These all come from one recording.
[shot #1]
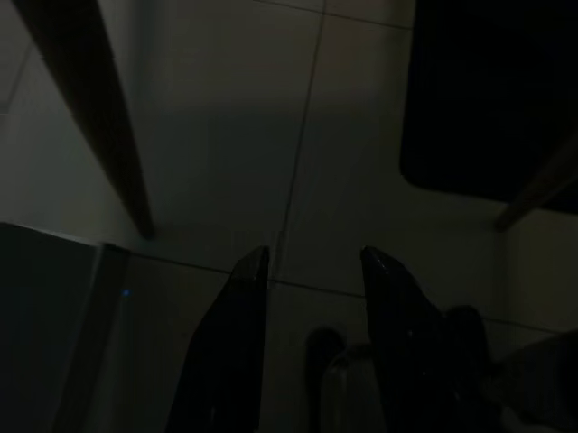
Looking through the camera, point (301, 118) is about 725 mm away.
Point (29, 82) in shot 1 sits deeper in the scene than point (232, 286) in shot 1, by 628 mm.
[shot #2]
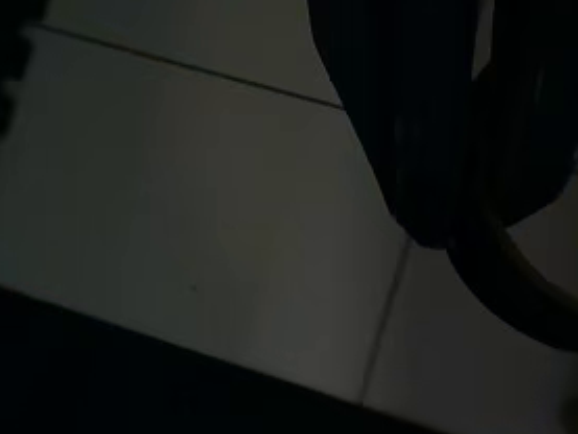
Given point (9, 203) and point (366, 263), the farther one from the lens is point (9, 203).
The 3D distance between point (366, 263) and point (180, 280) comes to 176 mm.
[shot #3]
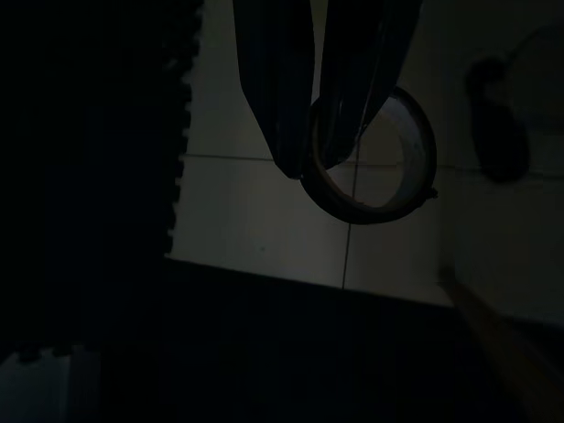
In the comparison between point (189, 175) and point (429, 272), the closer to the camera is point (429, 272).
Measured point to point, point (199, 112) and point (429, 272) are 600 mm apart.
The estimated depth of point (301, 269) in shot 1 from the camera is 663 mm.
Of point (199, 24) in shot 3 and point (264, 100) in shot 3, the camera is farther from point (199, 24) in shot 3.
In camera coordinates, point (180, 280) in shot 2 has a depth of 772 mm.
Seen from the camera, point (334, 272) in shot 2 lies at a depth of 719 mm.
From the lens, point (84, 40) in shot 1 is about 248 mm away.
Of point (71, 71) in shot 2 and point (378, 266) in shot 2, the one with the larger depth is point (71, 71) in shot 2.
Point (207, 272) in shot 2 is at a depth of 762 mm.
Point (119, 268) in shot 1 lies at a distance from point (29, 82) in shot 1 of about 430 mm.
